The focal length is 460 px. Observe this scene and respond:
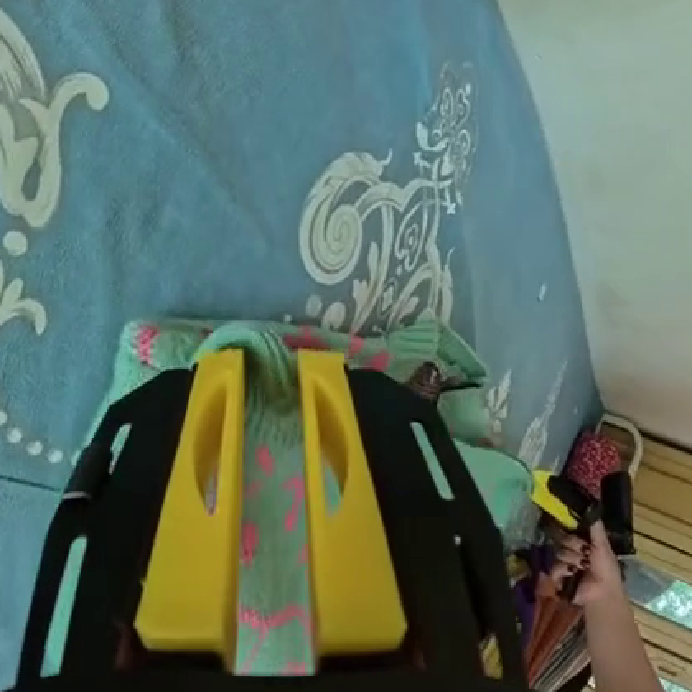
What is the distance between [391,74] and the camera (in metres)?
0.323

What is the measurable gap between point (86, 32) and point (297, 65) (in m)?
0.133

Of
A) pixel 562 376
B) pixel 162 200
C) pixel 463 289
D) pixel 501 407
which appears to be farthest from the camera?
pixel 562 376

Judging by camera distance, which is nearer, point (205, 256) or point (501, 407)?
point (205, 256)

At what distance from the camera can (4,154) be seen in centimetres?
15.1

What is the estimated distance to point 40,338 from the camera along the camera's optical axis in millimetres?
184

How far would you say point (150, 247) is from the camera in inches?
8.62

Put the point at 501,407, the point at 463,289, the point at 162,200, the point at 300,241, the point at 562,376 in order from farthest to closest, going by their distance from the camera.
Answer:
the point at 562,376 > the point at 501,407 > the point at 463,289 > the point at 300,241 > the point at 162,200

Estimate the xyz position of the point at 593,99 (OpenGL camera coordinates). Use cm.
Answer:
(32.2, 30.8, -50.4)

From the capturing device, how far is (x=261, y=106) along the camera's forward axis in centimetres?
24.7

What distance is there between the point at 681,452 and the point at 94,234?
2185 mm

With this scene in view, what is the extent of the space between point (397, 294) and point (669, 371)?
1.148 m

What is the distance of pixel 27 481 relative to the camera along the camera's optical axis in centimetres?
19.1

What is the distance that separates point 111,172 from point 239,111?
0.276ft

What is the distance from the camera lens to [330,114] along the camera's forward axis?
28.8 centimetres

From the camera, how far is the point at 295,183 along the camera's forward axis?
0.282 meters

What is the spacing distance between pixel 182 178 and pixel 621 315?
1.075m

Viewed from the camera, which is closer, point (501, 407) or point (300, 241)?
point (300, 241)

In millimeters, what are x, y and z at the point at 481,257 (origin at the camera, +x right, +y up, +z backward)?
(155, 100, -515)

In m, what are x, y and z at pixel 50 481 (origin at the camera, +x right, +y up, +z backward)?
(-0.152, -0.070, -0.201)

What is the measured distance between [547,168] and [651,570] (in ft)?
5.907

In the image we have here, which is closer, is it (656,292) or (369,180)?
(369,180)

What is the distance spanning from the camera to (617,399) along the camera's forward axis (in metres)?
1.595
